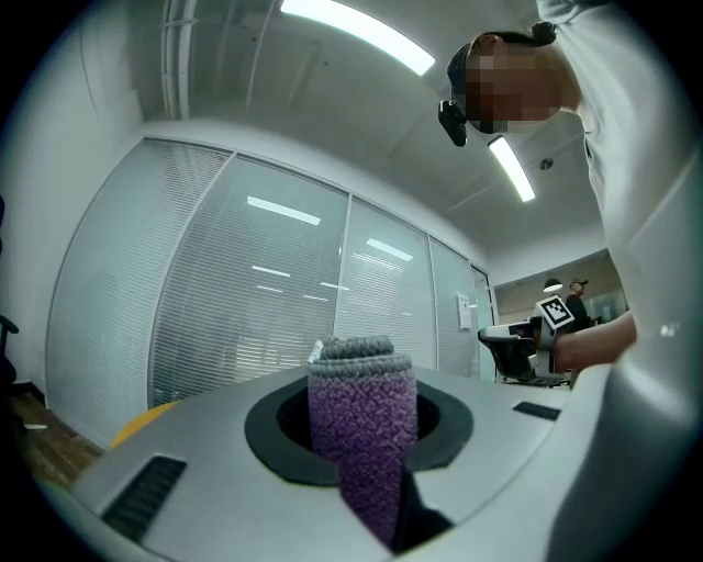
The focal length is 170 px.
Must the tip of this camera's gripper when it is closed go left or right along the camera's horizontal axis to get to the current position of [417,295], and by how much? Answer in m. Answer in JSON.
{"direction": "right", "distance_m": 0.600}

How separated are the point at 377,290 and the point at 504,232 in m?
3.459

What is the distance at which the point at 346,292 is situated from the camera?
118.2cm

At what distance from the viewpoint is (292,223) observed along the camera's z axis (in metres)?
1.128

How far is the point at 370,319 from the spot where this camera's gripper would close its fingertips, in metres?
1.140

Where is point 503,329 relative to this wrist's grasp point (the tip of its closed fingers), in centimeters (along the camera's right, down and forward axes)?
(27.2, 4.2, 13.3)

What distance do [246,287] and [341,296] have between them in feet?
2.014

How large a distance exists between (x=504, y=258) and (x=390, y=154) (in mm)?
2899

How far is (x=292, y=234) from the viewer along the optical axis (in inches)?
43.55

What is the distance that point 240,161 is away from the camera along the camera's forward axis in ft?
3.352

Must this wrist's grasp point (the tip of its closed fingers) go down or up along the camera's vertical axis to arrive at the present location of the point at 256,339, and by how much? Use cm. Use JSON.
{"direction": "down", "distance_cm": 28.8}

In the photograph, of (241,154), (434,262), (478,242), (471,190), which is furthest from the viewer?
(478,242)

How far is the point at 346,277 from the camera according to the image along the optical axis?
3.991 ft

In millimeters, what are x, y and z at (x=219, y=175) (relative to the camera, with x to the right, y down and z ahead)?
(-1014, -783, 906)

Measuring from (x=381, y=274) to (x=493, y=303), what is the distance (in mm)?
2717

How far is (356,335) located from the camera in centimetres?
112.9

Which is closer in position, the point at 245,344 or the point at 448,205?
the point at 245,344

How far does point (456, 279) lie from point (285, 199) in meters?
2.164

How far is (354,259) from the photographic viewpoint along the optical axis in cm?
129.4

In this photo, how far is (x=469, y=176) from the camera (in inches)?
86.23

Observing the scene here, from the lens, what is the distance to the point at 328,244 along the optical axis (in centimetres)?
122.8

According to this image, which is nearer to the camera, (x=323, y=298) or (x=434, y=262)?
(x=323, y=298)

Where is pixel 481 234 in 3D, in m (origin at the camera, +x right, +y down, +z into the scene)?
(2.920, -1.047, 3.212)

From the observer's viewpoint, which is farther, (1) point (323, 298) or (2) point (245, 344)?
(1) point (323, 298)

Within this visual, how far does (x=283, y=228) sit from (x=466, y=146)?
2759 millimetres

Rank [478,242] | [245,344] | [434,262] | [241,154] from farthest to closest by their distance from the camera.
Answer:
[478,242] > [434,262] > [241,154] > [245,344]

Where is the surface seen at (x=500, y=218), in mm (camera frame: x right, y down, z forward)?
(3170, -1327, 2809)
